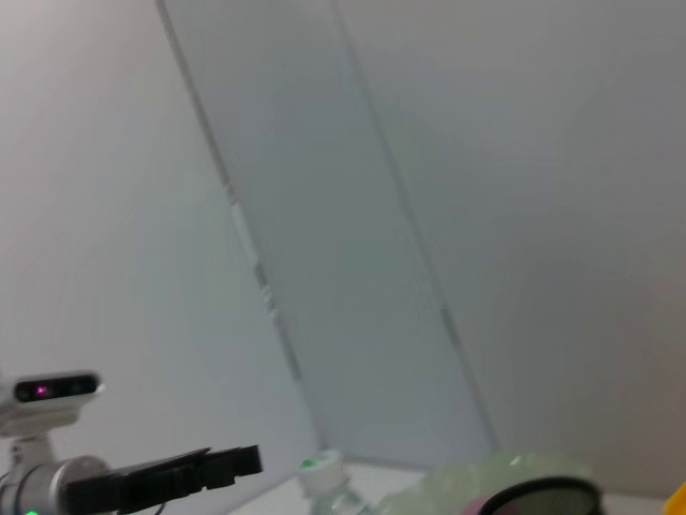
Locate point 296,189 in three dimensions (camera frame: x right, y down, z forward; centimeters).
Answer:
(-7.5, -9.8, 90.8)

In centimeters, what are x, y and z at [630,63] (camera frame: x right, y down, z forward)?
(21.3, -14.8, 49.7)

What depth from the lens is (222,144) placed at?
3.417 feet

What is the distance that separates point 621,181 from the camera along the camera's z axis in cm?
52.9

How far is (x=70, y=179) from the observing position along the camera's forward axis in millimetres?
930

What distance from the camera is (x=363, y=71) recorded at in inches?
28.75

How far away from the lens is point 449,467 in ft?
2.208

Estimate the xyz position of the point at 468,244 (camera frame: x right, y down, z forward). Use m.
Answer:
(0.124, -0.016, 0.678)

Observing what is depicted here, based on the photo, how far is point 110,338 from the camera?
3.022 ft

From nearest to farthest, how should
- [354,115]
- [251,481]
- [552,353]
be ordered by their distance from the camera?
1. [552,353]
2. [354,115]
3. [251,481]

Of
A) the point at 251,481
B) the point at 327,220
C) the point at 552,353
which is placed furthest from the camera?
the point at 251,481

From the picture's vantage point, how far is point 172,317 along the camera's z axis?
974 millimetres

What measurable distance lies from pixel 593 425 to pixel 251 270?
60.1cm

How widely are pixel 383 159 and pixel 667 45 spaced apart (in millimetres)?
336

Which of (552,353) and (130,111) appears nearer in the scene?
(552,353)

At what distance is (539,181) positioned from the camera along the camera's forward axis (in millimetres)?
589

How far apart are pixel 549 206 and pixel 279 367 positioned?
1.943ft

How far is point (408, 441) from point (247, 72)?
1.830 ft

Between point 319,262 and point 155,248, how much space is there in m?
0.259

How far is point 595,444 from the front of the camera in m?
0.625

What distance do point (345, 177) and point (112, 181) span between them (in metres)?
0.377

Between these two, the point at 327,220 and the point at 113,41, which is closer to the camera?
the point at 327,220

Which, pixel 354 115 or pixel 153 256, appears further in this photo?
pixel 153 256
